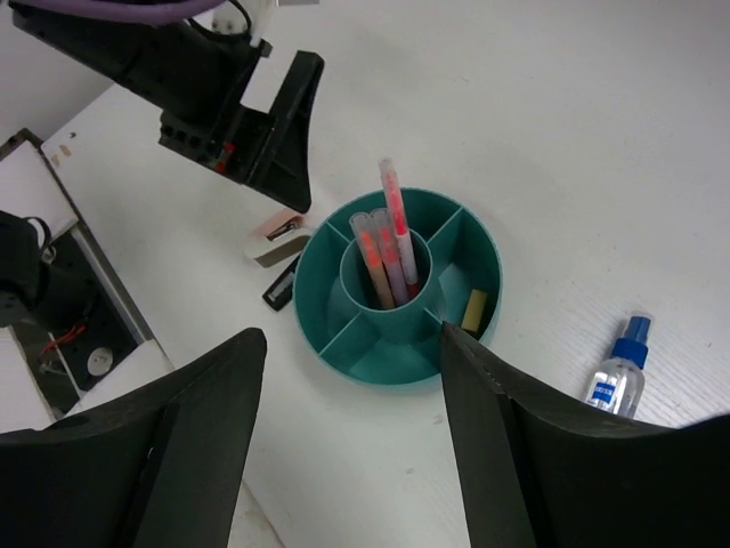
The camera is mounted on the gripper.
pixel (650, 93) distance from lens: 42 centimeters.
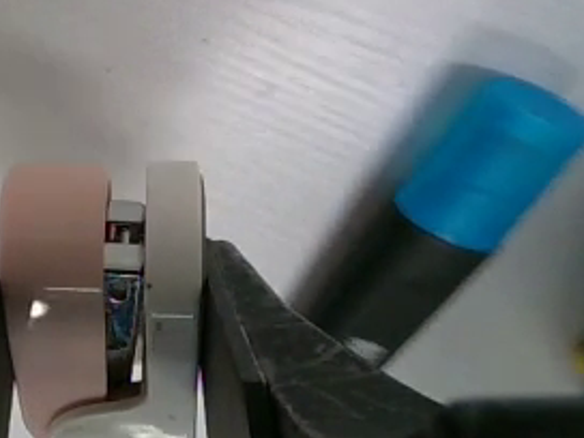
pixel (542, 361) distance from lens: 24 centimeters.
